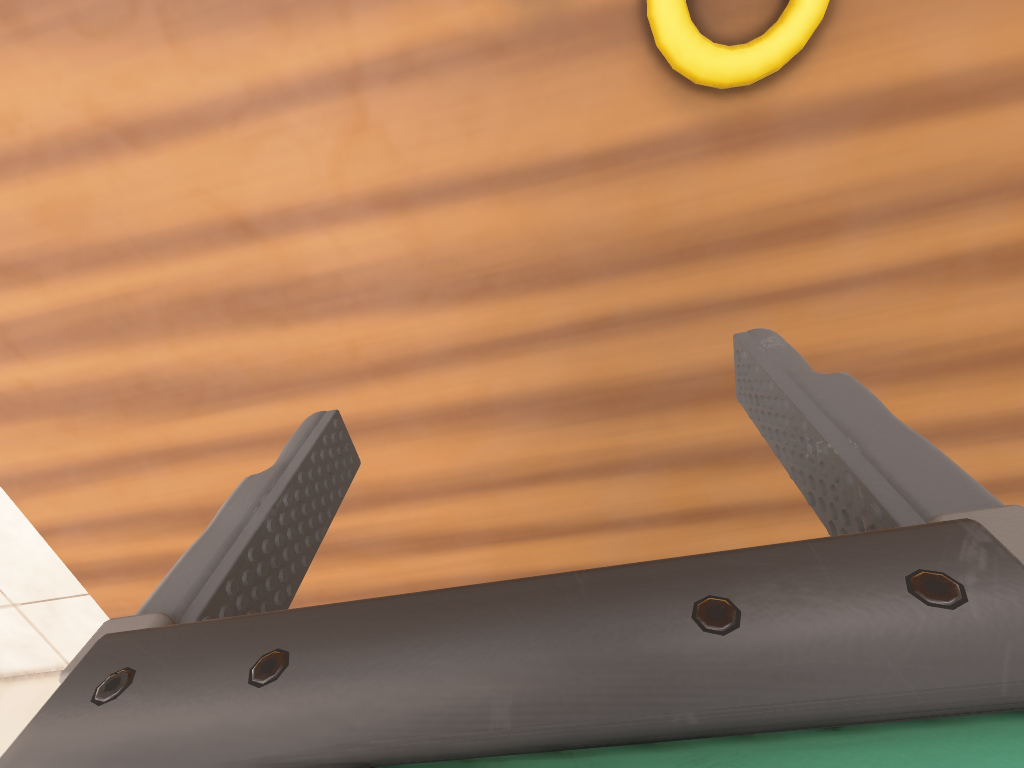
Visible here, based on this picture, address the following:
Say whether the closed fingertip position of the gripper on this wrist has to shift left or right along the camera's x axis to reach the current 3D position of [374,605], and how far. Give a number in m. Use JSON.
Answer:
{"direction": "left", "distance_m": 0.023}

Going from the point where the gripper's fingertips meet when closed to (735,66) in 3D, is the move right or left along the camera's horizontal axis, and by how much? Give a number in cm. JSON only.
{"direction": "right", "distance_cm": 8.8}

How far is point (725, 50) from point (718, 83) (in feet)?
0.04

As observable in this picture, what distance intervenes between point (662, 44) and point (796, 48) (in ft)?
0.18

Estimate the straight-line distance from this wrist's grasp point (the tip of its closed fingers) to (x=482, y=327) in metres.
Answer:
0.15

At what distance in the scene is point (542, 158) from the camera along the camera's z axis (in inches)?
10.16

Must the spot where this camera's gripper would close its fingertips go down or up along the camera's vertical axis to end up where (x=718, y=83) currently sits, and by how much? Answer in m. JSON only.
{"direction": "up", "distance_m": 0.135}

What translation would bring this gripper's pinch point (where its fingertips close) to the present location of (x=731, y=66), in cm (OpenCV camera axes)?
(8.6, -13.8, 7.1)

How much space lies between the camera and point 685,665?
5.1cm

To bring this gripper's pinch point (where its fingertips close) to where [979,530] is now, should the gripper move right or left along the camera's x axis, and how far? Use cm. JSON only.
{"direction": "right", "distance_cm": 4.4}

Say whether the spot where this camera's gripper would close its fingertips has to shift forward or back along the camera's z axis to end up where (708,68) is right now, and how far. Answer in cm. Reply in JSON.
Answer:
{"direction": "forward", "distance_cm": 7.3}

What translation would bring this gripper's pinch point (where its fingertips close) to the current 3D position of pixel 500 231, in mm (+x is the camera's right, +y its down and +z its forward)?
(-12, -84, 122)

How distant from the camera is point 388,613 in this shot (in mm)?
65

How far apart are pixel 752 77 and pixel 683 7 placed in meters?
0.04

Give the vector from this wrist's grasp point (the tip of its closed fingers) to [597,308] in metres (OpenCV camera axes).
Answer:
(0.041, -0.047, 0.139)

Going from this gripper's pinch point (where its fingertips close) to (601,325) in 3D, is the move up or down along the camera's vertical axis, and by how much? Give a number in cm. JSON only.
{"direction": "up", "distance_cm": 3.8}

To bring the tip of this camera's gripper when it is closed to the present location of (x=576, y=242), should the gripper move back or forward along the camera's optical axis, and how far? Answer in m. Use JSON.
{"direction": "forward", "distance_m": 0.123}

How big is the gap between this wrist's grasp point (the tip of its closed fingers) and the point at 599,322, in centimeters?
15.4

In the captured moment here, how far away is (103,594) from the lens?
1.361ft

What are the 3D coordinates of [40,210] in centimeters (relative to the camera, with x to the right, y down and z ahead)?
(-24.7, -9.1, 28.0)
